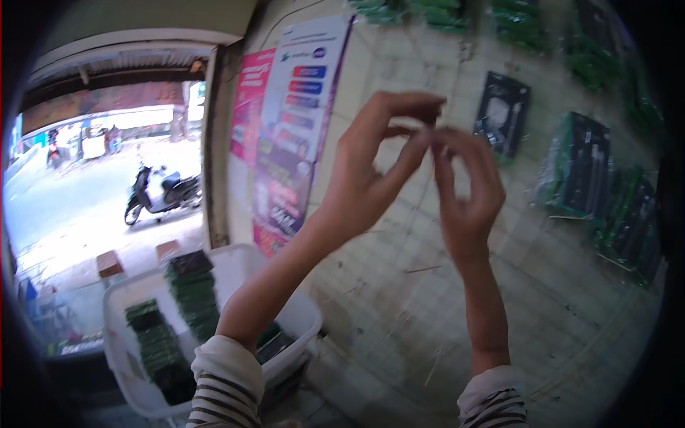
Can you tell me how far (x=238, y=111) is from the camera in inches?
41.61

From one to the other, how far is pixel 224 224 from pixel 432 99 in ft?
5.404

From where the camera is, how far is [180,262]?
601mm

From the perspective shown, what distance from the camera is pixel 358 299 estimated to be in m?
0.724

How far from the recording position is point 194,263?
0.621 m

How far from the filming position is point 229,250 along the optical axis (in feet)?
2.694

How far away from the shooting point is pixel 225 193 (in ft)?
4.404

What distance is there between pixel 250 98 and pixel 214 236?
1072mm

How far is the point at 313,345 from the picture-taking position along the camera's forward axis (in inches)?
41.47

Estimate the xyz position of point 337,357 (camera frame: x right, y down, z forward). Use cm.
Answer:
(-1.5, 77.0, 91.9)

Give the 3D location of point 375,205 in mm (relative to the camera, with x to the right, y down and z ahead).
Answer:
(25, -1, 155)

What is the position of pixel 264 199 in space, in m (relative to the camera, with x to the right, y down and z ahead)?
(-0.359, -0.032, 0.997)

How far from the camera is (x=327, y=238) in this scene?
7.07 inches

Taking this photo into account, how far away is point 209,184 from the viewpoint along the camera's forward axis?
1.290m
